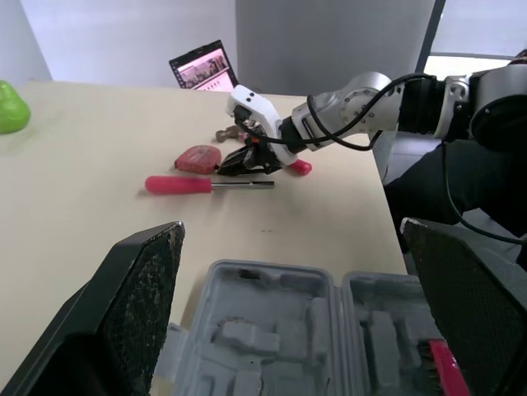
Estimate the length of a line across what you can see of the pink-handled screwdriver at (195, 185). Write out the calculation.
True size ≈ 17.2 cm
Endpoints: (145, 185), (273, 185)
Size in pixels = 273 − 145 = 128 px
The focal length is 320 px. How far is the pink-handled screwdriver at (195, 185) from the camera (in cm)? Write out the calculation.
Depth = focal length × true size ÷ size in pixels = 320 × 17.2 ÷ 128 = 43.0 cm
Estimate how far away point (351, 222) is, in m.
0.381
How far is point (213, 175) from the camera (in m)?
0.463
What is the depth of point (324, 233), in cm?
36.6
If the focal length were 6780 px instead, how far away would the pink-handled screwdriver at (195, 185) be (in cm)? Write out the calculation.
Depth = focal length × true size ÷ size in pixels = 6780 × 17.2 ÷ 128 = 911.1 cm
